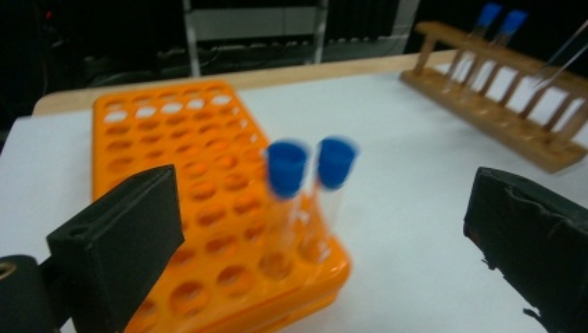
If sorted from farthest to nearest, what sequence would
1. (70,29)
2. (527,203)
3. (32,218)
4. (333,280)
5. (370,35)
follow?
(370,35)
(70,29)
(32,218)
(333,280)
(527,203)

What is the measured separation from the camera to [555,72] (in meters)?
0.311

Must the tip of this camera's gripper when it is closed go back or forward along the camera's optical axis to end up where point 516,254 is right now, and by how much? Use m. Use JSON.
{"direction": "back", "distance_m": 0.041}

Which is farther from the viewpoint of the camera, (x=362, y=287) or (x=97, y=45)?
(x=97, y=45)

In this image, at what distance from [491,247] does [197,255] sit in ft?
0.438

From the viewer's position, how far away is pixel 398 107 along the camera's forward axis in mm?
404

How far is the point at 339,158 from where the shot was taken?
0.121 meters

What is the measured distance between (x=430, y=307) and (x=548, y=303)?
150mm

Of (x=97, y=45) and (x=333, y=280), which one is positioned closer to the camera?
(x=333, y=280)

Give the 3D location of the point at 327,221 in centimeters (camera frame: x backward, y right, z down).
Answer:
(-14.9, 1.7, 2.7)

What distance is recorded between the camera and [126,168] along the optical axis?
205 mm

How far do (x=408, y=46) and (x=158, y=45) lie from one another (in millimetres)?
1534

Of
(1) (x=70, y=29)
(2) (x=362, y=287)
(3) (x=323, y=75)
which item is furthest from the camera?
(1) (x=70, y=29)

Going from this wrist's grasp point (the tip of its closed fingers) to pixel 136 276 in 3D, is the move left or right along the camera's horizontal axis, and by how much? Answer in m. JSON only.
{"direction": "left", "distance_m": 0.044}

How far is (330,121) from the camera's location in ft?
1.193

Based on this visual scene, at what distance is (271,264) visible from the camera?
0.153 metres

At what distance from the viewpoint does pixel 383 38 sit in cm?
265.7

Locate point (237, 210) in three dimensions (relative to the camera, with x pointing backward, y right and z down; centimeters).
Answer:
(-18.8, -3.5, 2.7)

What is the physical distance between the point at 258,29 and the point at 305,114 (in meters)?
1.551

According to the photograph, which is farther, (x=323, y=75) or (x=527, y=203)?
(x=323, y=75)

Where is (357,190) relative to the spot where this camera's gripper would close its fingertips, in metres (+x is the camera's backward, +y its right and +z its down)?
(-0.162, 0.048, 0.014)

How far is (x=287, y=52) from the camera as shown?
2.219 metres

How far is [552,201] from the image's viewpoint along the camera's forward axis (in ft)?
0.222

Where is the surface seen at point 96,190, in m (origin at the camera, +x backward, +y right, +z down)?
(-0.187, -0.124, 0.015)

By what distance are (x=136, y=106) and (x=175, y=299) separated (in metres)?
0.191

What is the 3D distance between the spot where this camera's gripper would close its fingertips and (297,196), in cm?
1.3

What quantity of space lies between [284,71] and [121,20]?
1.364 metres
